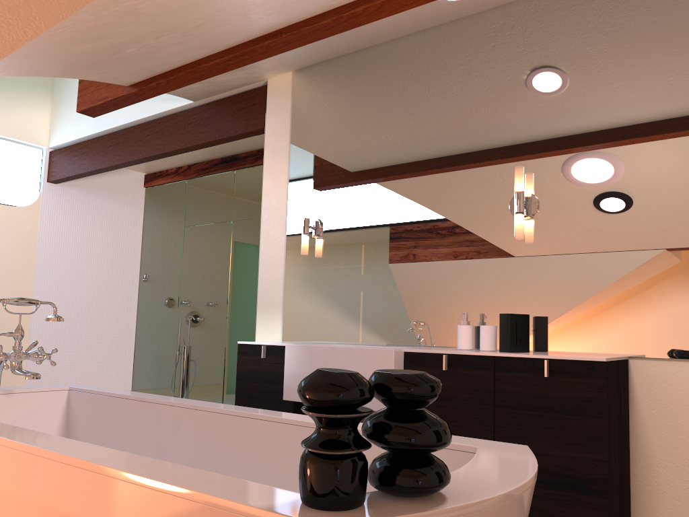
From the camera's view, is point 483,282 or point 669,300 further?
point 483,282

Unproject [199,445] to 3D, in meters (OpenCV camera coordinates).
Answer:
(-0.49, 0.55, 2.01)

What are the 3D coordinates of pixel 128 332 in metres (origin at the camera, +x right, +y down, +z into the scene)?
(-2.19, 0.51, 6.06)

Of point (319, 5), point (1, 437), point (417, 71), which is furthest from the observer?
point (417, 71)

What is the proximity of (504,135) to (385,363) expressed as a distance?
1.22m

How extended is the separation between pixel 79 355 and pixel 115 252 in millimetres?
1060

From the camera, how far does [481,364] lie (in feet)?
7.79

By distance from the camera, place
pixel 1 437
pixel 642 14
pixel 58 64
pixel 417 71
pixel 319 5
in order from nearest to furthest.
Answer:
pixel 1 437, pixel 58 64, pixel 319 5, pixel 642 14, pixel 417 71

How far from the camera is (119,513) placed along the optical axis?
3.61ft

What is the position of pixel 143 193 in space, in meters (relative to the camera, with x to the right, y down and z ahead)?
(-2.11, -0.93, 6.26)

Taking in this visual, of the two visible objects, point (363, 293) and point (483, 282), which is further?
point (363, 293)

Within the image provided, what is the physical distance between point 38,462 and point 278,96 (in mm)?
2959

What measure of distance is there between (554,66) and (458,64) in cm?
50

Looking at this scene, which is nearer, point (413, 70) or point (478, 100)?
point (478, 100)

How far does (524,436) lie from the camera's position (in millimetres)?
2256

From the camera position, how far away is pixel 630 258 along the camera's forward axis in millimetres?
2420

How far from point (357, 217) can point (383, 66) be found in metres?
0.85

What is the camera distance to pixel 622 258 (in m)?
2.44

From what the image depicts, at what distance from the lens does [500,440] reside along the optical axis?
7.58 ft

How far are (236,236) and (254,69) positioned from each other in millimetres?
2218

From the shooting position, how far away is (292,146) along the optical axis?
3626 millimetres

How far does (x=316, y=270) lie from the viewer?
3396mm

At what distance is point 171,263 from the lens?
5873 mm
